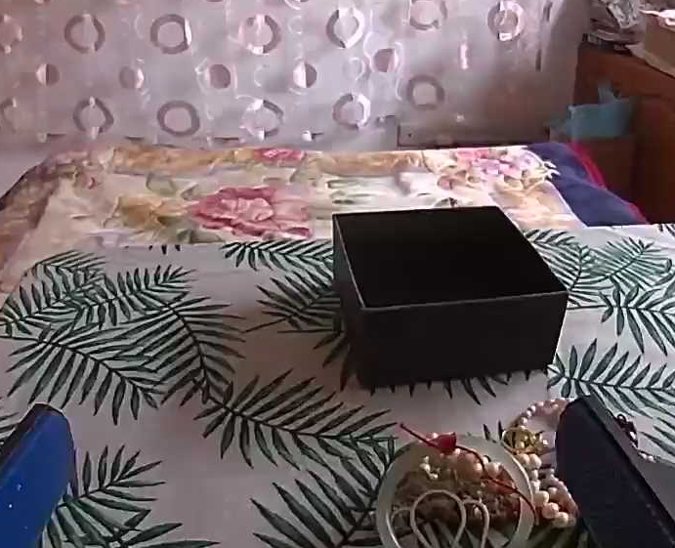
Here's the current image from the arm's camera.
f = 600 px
Query: Pixel x=515, y=7 — depth? Answer in feet. A rough figure will do. Reply in plain English.
Result: 7 feet from the camera.
Query: Pixel x=431, y=105 — depth? Answer in feet. A rough figure will do. Reply in plain English.
Result: 7 feet from the camera.
Query: Pixel x=223, y=156 — depth? Answer in feet. A rough figure will do. Reply in plain English.
Result: 5 feet from the camera.
Query: Pixel x=294, y=521 — depth? Answer in feet. A rough figure will do. Reply in plain English.
Result: 1 foot from the camera.
